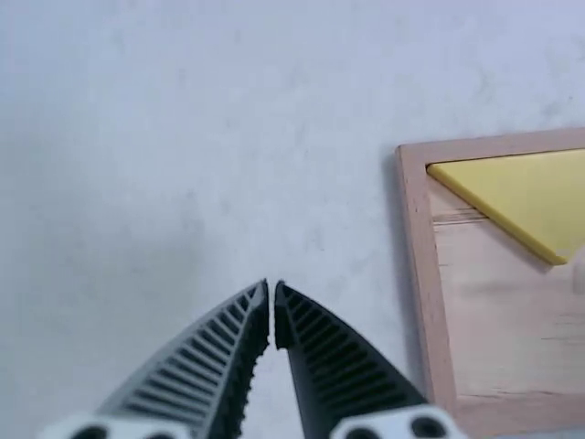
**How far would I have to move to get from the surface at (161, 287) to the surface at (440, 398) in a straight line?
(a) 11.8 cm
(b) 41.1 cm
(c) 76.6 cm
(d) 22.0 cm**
a

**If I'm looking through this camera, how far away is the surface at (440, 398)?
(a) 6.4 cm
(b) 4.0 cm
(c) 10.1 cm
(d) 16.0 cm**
d

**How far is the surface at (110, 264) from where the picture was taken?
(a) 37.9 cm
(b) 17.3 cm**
b

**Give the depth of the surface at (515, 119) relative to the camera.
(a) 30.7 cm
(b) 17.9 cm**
b

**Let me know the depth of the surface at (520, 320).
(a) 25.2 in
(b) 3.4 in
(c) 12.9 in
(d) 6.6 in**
d

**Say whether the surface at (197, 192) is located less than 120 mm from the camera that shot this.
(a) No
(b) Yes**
a

